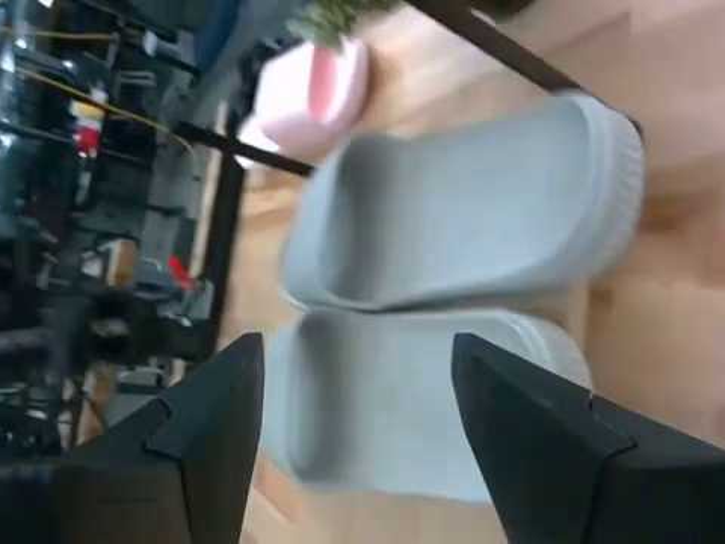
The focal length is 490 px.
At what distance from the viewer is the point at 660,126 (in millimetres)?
246

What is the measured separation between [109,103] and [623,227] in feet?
14.598

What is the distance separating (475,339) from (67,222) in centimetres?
440.1

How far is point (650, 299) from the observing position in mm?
236

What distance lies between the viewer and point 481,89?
34.8cm

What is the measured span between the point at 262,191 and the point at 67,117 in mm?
3906

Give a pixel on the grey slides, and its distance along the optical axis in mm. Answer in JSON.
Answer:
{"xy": [478, 197], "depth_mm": 227}

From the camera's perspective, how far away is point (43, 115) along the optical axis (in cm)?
357.5

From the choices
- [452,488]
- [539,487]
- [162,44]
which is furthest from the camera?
[162,44]

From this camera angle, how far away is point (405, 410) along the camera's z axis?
244 millimetres

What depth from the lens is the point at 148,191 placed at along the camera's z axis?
4.095 meters

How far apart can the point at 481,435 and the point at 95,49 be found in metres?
4.578

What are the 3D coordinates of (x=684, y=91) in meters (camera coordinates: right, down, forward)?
(0.150, -0.084, 0.240)

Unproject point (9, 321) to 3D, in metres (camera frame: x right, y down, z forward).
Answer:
(-0.243, 0.034, 0.317)

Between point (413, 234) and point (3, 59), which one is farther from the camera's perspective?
point (3, 59)

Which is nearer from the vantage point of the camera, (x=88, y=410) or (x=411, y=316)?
(x=411, y=316)

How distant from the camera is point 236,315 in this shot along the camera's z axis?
635 millimetres

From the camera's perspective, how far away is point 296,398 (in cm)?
26.2
